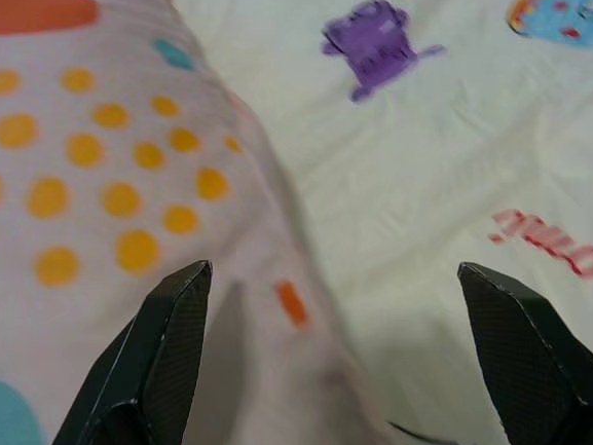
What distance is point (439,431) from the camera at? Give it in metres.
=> 0.187 metres
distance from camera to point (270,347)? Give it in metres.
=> 0.155 metres
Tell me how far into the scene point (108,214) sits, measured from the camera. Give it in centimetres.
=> 14.3 centimetres
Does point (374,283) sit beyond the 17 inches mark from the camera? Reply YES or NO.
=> NO
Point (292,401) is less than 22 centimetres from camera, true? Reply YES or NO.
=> YES
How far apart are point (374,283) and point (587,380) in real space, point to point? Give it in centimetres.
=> 18.4 centimetres
